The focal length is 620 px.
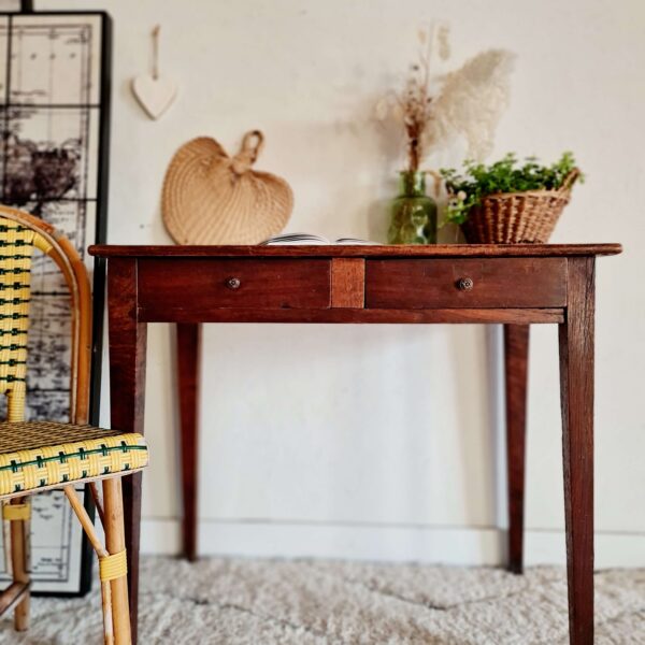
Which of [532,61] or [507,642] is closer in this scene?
[507,642]

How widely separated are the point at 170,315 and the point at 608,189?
1.20 metres

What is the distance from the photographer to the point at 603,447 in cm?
168

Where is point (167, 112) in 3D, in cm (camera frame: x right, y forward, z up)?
(-43, 171, 58)

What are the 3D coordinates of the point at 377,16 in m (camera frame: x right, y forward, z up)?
(0.15, 1.68, 0.84)

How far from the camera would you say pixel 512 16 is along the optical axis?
166 centimetres

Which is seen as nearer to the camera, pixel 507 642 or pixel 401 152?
pixel 507 642

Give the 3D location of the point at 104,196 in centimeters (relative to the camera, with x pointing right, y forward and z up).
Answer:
(-59, 166, 34)

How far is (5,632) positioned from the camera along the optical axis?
134 centimetres

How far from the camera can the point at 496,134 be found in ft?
5.43

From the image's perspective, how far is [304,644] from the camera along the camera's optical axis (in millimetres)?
1280

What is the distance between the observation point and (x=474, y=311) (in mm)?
1175

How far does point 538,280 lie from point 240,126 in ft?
3.12

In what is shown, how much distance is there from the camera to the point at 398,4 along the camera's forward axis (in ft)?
5.51

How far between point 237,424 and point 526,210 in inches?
37.5

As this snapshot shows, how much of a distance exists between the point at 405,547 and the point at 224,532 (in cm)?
51

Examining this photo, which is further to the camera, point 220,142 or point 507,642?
point 220,142

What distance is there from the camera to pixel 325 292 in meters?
1.19

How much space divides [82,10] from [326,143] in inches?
30.4

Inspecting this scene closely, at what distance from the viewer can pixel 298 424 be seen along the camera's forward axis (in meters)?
1.73

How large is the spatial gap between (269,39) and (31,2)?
2.20 ft
